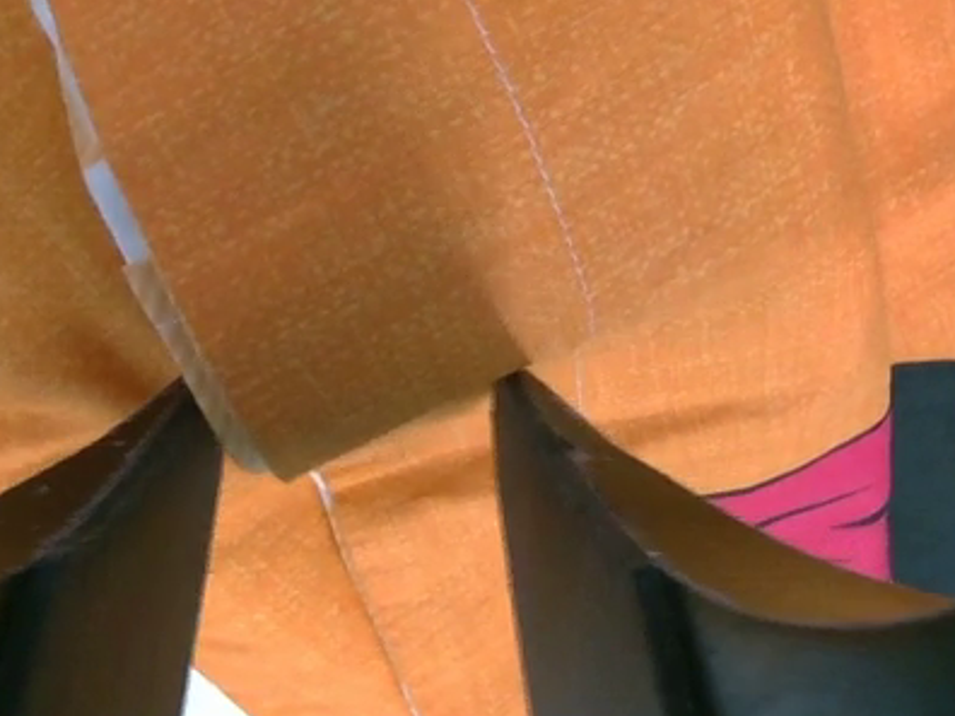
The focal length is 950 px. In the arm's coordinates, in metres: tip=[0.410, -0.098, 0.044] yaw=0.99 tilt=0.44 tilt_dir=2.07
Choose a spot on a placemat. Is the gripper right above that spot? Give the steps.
Placemat: pixel (379, 102)
Where the gripper would land: (355, 382)
Offset right in the picture ≈ 0.001 m
Offset up in the picture ≈ 0.049 m
Picture right, in the arm's axes = (cos(yaw), sin(yaw)) = (cos(0.99), sin(0.99)) = (0.549, 0.836)
Picture up, in the arm's axes = (-sin(yaw), cos(yaw)) = (-0.836, 0.549)
Move = offset right · picture right + offset up · picture up = 0.001 · (0.549, 0.836) + 0.049 · (-0.836, 0.549) = (-0.040, 0.028) m
Target = tip + move = (0.410, -0.098) + (-0.040, 0.028) = (0.370, -0.070) m
Length of the move = √((-0.040)² + 0.028²) = 0.049 m
Lined up (within 0.02 m)? 0.049 ≥ 0.02, so no
